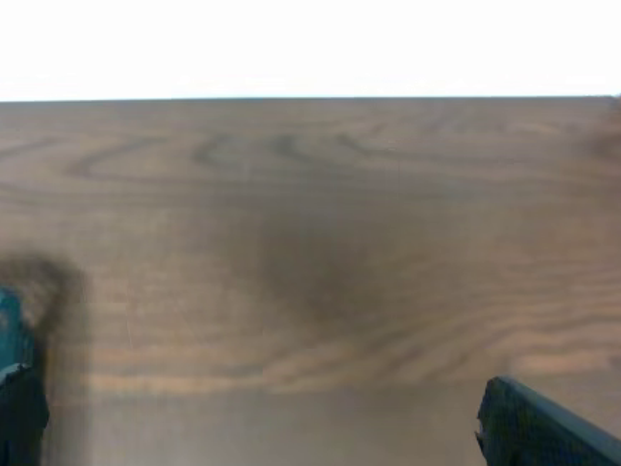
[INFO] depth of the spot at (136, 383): 384 mm
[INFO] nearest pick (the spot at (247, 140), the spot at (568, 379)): the spot at (568, 379)
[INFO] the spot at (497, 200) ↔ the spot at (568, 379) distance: 198 mm
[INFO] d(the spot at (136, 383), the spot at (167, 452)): 63 mm
